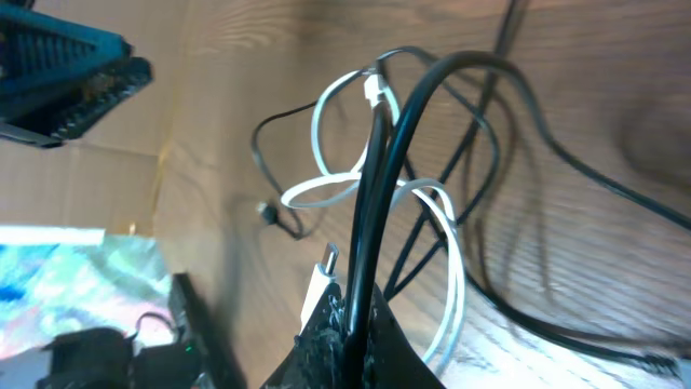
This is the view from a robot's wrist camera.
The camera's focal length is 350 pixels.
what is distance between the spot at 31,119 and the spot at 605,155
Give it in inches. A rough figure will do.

12

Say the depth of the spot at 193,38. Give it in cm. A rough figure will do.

76

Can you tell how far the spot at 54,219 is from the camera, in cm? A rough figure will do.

77

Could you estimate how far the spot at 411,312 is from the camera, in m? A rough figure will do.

0.21

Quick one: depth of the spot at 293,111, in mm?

363

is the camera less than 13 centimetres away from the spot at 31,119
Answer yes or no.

no

